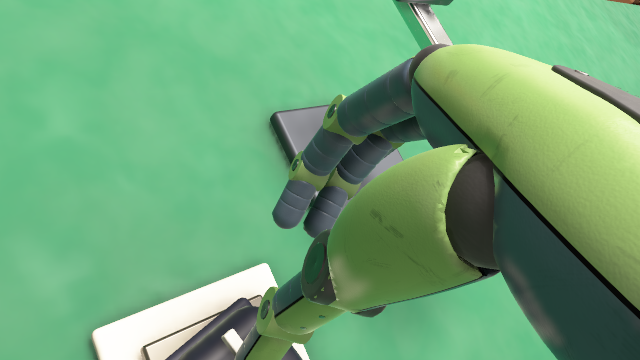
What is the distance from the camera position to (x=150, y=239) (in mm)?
253

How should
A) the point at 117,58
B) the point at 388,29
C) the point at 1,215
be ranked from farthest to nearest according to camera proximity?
the point at 388,29
the point at 117,58
the point at 1,215

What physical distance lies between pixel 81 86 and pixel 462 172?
0.264 m

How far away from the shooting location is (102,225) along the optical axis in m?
0.243

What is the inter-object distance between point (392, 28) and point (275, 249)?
316 millimetres

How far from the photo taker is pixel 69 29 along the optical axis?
285mm

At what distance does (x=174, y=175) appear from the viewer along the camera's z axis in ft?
0.913

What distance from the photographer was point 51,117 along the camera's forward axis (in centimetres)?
25.4

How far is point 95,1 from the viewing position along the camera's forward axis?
305mm

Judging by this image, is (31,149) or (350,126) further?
(31,149)

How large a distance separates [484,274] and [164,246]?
0.210 meters

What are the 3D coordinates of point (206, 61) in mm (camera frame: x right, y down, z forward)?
(-86, -90, 333)

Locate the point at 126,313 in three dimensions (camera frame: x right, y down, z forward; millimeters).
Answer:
(-101, 70, 230)

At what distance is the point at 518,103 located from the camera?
0.080 metres

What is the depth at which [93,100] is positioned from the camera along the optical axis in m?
0.272

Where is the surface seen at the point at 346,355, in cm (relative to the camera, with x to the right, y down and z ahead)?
(1.7, 11.4, 28.6)

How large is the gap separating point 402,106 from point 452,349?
25.9 cm

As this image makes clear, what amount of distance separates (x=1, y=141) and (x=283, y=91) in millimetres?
196

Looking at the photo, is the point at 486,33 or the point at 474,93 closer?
the point at 474,93

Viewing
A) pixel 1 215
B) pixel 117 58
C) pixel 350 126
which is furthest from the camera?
pixel 117 58

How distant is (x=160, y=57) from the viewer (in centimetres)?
31.3

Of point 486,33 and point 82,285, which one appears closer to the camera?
point 82,285

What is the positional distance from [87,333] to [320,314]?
14.6 centimetres
